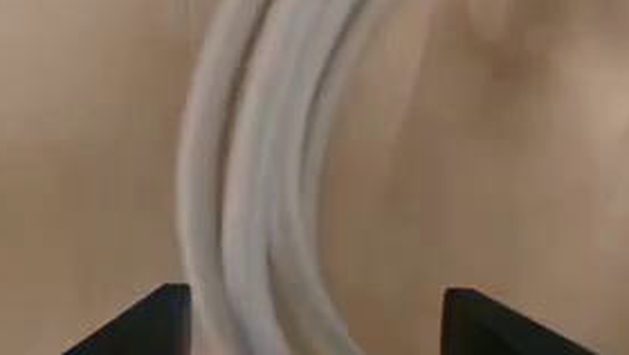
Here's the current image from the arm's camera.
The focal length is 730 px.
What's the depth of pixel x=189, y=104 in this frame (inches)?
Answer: Around 4.6 inches.
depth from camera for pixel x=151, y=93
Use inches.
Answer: Around 4.8 inches.
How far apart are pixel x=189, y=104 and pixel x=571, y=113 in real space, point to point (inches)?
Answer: Around 2.8 inches.
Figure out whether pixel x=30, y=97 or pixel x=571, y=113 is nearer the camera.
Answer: Pixel x=30, y=97.
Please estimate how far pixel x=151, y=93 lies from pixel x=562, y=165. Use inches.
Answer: Around 3.1 inches.
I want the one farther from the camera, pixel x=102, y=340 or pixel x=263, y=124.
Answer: Pixel x=263, y=124.
